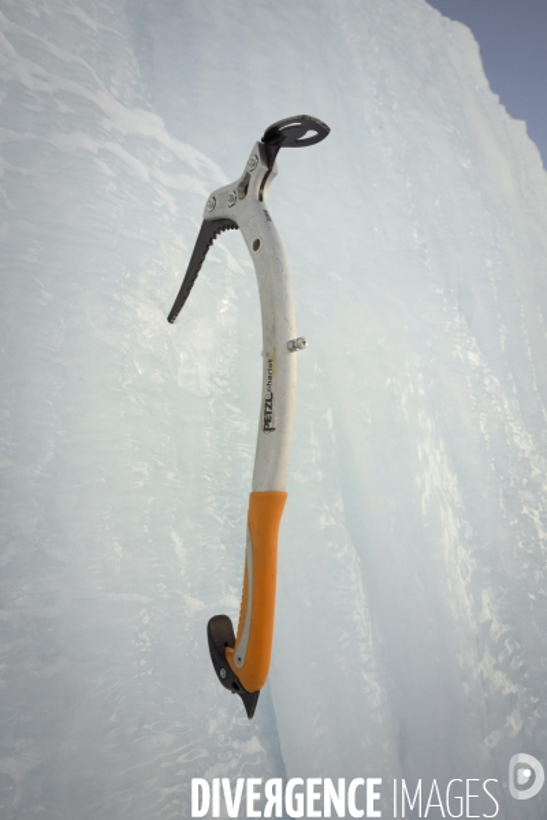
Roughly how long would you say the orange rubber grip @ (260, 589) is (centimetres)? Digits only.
16.5

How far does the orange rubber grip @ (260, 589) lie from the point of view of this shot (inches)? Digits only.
23.9

